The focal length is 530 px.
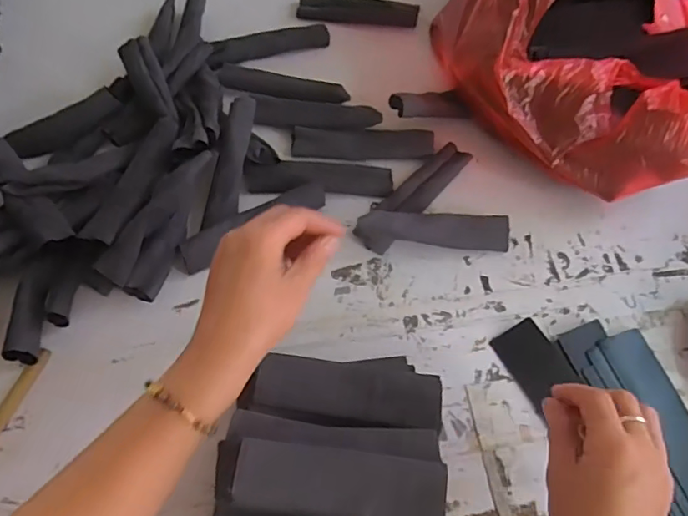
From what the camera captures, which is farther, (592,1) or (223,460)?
(592,1)

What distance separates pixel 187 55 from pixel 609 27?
0.478 m

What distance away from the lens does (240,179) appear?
54.4cm

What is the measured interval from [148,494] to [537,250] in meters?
0.404

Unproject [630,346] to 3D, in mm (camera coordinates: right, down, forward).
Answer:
(261, 81, 486)

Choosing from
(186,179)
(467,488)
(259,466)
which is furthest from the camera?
(186,179)

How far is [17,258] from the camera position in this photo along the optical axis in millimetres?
479

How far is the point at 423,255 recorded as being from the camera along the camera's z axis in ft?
1.730

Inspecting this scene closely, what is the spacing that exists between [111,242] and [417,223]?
28.0cm

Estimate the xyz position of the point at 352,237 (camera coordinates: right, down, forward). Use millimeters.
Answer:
(9, -20, 532)

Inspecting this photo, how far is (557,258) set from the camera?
0.529m

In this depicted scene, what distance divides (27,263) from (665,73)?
27.33 inches

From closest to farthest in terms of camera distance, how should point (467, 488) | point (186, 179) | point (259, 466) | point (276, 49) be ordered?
1. point (259, 466)
2. point (467, 488)
3. point (186, 179)
4. point (276, 49)

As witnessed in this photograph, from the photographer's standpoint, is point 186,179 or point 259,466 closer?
point 259,466

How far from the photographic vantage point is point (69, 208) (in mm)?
508

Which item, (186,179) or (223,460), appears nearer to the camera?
(223,460)

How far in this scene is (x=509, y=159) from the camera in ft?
1.868

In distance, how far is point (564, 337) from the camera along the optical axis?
48.4 cm

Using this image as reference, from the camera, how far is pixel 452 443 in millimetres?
454

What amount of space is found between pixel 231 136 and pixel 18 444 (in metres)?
0.338

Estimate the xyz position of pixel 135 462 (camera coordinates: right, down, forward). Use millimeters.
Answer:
(-121, 119, 311)

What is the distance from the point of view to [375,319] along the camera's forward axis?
1.648 ft

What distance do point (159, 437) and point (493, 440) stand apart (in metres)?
0.279
